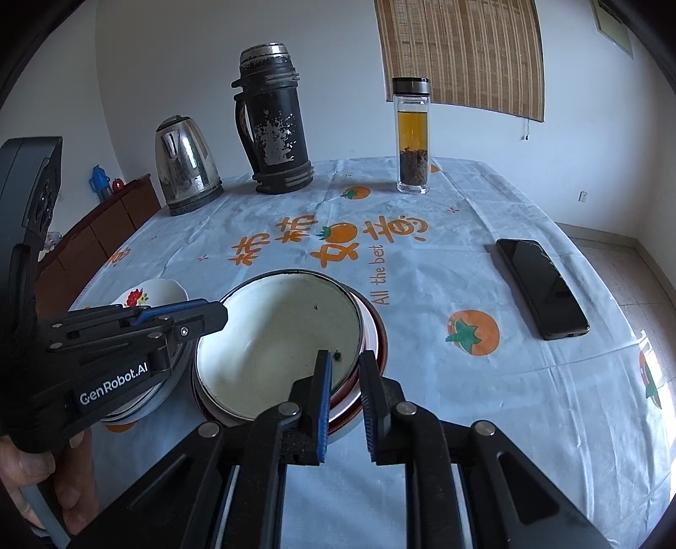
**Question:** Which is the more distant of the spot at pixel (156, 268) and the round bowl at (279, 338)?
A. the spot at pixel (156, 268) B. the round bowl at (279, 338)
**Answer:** A

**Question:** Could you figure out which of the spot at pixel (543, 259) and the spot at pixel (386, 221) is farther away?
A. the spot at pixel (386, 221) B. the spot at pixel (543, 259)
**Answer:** A

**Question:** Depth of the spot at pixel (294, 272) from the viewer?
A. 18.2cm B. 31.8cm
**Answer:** A

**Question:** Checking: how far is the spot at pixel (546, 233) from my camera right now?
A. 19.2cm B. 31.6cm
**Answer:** B

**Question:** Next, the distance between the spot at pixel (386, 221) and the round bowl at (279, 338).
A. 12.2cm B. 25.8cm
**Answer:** B

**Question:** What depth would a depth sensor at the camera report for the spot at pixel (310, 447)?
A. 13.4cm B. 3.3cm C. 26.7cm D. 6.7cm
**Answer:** D

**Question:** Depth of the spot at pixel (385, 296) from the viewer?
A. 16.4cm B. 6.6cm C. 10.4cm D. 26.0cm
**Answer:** D

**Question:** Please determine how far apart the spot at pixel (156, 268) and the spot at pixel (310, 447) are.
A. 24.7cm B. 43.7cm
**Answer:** B

